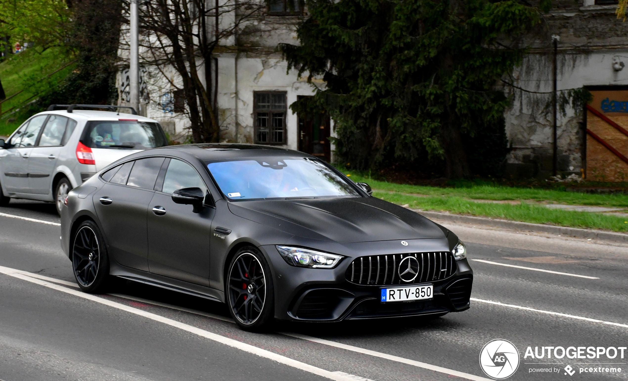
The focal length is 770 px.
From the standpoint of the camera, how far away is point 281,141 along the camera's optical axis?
93.1 ft

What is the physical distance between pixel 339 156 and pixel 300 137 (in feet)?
17.7

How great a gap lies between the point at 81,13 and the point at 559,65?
15844 mm

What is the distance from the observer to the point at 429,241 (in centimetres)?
612

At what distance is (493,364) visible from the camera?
5.41 meters

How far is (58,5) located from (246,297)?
3887cm

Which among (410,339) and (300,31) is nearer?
(410,339)

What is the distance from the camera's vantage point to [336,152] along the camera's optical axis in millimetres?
23234

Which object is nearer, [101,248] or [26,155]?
[101,248]

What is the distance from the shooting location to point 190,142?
92.6 feet

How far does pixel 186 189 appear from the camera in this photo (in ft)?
21.6

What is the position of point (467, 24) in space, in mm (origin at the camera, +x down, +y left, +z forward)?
(-4543, -4199, 20984)

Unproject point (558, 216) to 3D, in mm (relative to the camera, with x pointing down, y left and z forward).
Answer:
(477, -4520, 14195)

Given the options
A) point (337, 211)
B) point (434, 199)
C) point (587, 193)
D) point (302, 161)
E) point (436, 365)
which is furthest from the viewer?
point (587, 193)

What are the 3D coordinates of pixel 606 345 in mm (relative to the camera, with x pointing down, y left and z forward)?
(1214, -2288, 6020)

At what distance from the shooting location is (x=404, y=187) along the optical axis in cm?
1959

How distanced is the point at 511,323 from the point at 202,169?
10.0 feet

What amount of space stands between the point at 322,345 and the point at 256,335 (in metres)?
0.57

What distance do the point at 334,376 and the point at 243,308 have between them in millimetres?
1348

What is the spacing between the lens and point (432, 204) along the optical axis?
1605cm

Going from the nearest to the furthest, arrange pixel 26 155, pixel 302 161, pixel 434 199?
pixel 302 161 < pixel 26 155 < pixel 434 199

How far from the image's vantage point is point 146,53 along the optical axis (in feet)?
94.7

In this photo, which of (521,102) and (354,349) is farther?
(521,102)
